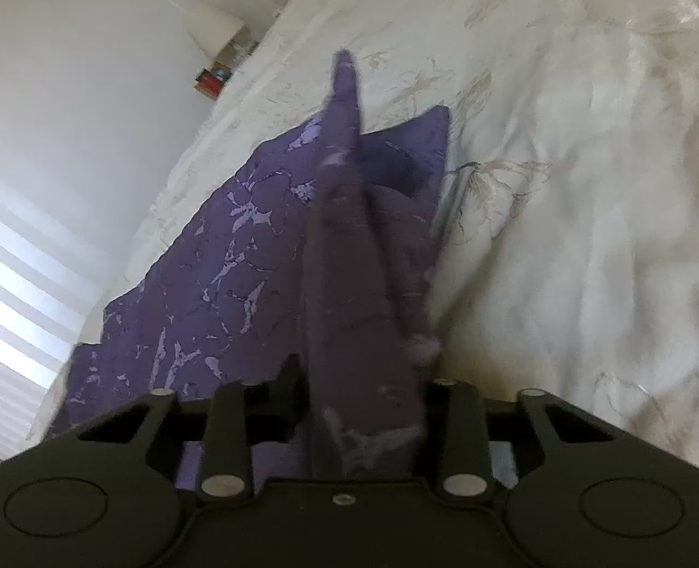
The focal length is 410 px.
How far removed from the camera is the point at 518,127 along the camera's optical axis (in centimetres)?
19.0

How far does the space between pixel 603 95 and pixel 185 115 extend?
1612mm

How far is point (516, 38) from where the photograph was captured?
0.224 metres

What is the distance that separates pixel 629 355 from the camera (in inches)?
4.12

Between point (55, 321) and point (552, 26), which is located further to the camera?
point (55, 321)

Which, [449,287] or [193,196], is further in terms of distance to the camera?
[193,196]

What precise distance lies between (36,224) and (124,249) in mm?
362

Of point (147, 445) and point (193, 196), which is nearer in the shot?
point (147, 445)

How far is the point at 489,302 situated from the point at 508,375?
0.034 metres

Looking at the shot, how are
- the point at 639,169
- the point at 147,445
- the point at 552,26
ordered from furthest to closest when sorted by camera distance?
the point at 552,26, the point at 639,169, the point at 147,445

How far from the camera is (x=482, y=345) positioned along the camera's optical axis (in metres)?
0.151

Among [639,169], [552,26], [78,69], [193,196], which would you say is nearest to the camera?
[639,169]

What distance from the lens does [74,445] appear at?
0.060 m

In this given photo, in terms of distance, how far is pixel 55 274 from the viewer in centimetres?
118.8

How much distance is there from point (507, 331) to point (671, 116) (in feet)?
0.388

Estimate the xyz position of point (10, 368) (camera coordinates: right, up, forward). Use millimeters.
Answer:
(-1228, -310, 1097)

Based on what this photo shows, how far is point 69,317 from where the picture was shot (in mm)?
1225

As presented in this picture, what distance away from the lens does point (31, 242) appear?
1125 millimetres

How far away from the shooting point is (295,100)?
48.4 cm

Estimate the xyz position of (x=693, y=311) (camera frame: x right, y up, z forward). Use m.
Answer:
(0.105, -0.009, 0.093)

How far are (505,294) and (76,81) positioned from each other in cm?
166.7

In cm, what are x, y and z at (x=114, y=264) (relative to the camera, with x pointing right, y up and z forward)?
(-85.1, 6.8, 132.2)
